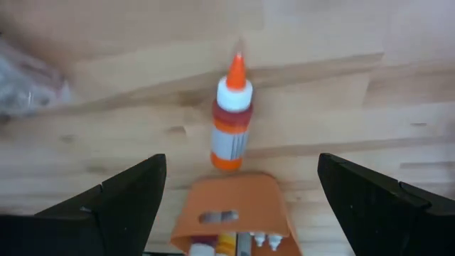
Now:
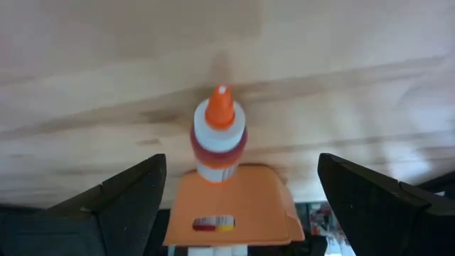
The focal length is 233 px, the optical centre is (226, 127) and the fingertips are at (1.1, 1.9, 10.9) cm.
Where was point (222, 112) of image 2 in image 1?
[238, 74]
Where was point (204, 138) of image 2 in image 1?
[223, 99]
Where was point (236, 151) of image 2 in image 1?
[246, 115]
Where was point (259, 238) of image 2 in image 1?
[260, 228]
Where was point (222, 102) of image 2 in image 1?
[239, 65]
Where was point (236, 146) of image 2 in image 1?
[246, 109]
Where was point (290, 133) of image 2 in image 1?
[289, 132]
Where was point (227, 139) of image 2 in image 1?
[239, 99]
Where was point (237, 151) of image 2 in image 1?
[247, 114]
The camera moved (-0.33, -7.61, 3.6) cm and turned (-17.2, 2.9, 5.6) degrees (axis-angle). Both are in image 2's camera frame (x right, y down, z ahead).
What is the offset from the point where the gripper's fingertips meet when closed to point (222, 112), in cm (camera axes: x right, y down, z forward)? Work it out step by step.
Same point in image 1: (238, 74)
Lens distortion: small
Without the rotation = (238, 74) rotated by (17.2, -2.9, -5.6) degrees = (217, -8)
Shift in y = -8 - 112 = -120 px
Pixels from centre = -8 - 127 = -135 px
Depth = (focal length * move down - pixels from centre * move ahead) / shift = (233 * (-7.61) - (-135) * 3.6) / (-120) = (-1773.13 - (-486)) / (-120) = -1287.13 / (-120) = 10.7 cm
Right of the camera = (x - centre x) * depth / focal length = (222 - 226) * 10.7 / 233 = -0.2 cm
Down from the camera = (y - centre y) * depth / focal length = (112 - 127) * 10.7 / 233 = -0.7 cm
Offset = (right, down, depth) - fingertips = (-0.2, -0.7, 10.7) - (1.1, 1.9, 10.9) = (-1.3, -2.6, -0.2) cm
Between the fingers? no
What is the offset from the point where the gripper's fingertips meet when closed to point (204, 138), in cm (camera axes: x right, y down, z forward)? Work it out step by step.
Same point in image 1: (223, 99)
Lens distortion: small
Without the rotation = (223, 99) rotated by (17.2, -2.9, -5.6) degrees = (204, 24)
Shift in y = 24 - 138 = -114 px
Pixels from centre = 24 - 127 = -103 px
Depth = (focal length * move down - pixels from centre * move ahead) / shift = (233 * (-7.61) - (-103) * 3.6) / (-114) = (-1773.13 - (-370.8)) / (-114) = -1402.33 / (-114) = 12.3 cm
Right of the camera = (x - centre x) * depth / focal length = (204 - 226) * 12.3 / 233 = -1.2 cm
Down from the camera = (y - centre y) * depth / focal length = (138 - 127) * 12.3 / 233 = 0.6 cm
Offset = (right, down, depth) - fingertips = (-1.2, 0.6, 12.3) - (1.1, 1.9, 10.9) = (-2.3, -1.3, 1.4) cm
Between the fingers? no
